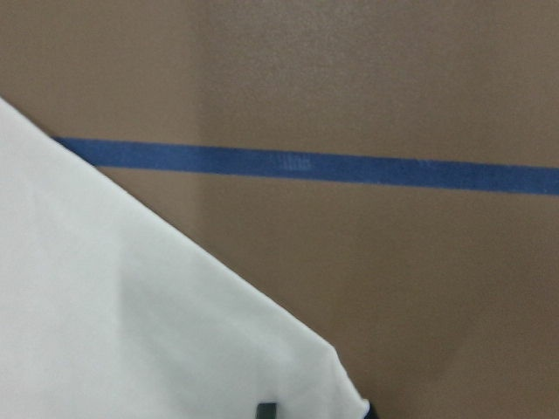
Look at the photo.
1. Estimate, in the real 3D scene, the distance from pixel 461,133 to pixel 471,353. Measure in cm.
8.1 cm
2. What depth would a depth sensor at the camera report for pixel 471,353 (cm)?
14.9 cm
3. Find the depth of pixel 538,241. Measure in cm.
14.8 cm
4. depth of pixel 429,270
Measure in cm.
14.9 cm
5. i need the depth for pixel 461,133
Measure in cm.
14.9 cm
